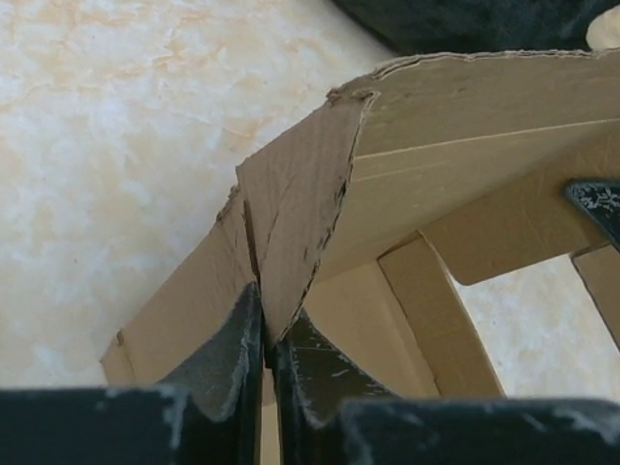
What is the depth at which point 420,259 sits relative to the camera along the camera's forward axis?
16.58 inches

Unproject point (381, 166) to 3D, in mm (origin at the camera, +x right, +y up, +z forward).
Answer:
(26, 24, 188)

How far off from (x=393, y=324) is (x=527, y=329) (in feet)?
0.611

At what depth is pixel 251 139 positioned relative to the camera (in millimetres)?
451

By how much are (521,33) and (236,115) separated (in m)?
0.278

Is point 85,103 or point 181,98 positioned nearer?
point 85,103

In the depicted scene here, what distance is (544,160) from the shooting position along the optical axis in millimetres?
306

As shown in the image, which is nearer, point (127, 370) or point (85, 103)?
point (127, 370)

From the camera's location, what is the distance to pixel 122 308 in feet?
1.117

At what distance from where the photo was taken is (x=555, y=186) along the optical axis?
32.7 centimetres

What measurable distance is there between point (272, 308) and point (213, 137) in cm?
33.2

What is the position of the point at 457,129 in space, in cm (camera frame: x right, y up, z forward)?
(5.1, 3.6, 18.2)

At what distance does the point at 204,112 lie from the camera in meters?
0.436

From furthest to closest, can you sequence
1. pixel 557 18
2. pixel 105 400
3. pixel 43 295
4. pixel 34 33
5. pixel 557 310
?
1. pixel 557 310
2. pixel 557 18
3. pixel 34 33
4. pixel 43 295
5. pixel 105 400

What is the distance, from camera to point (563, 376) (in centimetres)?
54.1

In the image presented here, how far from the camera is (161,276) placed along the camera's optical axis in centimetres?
36.3

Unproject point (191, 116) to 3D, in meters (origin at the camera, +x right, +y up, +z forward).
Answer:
(-0.101, 0.098, 0.427)

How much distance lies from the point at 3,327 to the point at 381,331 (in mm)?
281

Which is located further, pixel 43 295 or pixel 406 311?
pixel 406 311

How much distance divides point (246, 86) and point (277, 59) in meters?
0.056

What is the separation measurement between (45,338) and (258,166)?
24.4 cm

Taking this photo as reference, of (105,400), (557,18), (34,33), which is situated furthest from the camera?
(557,18)

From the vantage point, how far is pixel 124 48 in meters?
0.419
